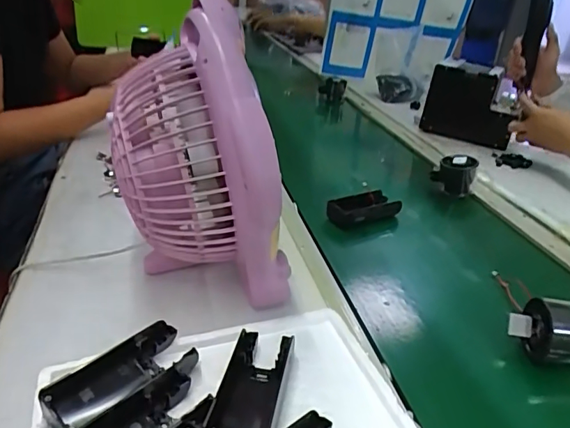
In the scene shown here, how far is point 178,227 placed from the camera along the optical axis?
422 mm

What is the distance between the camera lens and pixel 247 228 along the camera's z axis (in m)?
0.433

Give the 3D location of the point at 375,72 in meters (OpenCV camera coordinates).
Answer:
(0.285, -0.444, 1.533)

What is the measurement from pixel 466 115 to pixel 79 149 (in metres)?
0.770

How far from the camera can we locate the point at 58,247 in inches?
21.91

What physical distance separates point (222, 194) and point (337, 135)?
1.142 meters

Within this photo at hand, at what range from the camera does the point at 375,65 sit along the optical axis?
150.7 cm

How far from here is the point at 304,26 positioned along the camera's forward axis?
6.717 ft

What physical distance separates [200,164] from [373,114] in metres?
0.901

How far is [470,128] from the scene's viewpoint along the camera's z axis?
104.0 cm

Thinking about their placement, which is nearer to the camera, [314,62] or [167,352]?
[167,352]

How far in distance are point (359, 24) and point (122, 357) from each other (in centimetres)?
146.0

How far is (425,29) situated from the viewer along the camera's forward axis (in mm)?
1414

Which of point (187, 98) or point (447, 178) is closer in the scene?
point (187, 98)

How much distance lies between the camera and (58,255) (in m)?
0.538

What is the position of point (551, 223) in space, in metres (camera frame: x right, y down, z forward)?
(0.383, 0.014, 0.702)

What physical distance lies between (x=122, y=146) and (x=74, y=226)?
23.8cm

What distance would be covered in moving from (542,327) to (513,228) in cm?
29.5

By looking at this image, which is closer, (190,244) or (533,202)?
(190,244)

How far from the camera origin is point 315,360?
413 millimetres

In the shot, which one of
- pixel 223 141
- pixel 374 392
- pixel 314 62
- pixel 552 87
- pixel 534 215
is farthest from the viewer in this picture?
pixel 314 62

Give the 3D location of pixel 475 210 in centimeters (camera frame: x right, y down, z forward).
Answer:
(30.9, -0.6, 79.4)

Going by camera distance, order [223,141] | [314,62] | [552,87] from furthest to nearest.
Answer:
[314,62], [552,87], [223,141]
